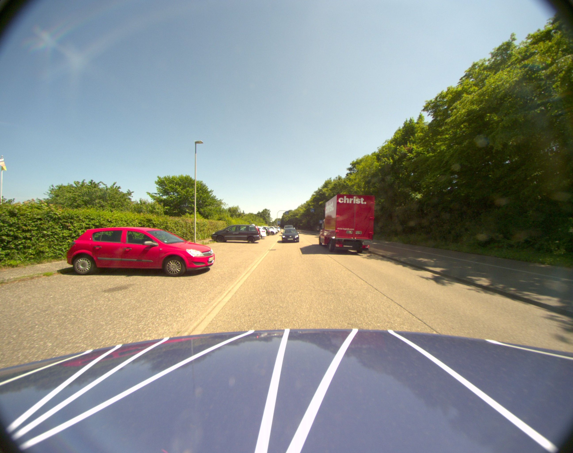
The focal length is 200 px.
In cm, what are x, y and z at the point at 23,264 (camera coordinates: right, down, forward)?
(-846, 113, 643)

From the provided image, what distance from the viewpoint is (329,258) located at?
11015 millimetres

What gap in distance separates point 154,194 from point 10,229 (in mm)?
26981

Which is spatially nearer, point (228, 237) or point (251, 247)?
point (251, 247)

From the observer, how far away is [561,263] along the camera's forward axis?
24.1 feet

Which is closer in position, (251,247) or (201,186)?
(251,247)

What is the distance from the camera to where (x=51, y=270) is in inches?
264

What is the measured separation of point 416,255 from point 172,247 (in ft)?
40.9

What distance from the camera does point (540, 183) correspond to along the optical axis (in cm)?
877

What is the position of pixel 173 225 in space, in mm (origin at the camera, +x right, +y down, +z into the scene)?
(-8373, -248, 14774)

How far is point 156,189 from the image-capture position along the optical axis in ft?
109

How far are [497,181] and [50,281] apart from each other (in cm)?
1738

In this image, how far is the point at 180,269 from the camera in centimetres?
595

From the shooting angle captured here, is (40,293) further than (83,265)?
No

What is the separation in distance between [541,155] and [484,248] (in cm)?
482

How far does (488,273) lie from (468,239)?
4854mm

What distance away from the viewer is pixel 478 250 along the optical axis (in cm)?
1060

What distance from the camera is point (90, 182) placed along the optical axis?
21.7m

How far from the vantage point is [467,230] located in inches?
496

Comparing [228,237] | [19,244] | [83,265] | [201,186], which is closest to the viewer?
[83,265]

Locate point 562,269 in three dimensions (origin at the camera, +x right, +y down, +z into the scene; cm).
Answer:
(954, 142, 698)

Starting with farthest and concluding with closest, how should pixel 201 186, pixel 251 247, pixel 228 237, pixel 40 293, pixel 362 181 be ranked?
pixel 362 181 → pixel 201 186 → pixel 228 237 → pixel 251 247 → pixel 40 293

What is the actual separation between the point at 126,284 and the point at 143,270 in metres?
0.54
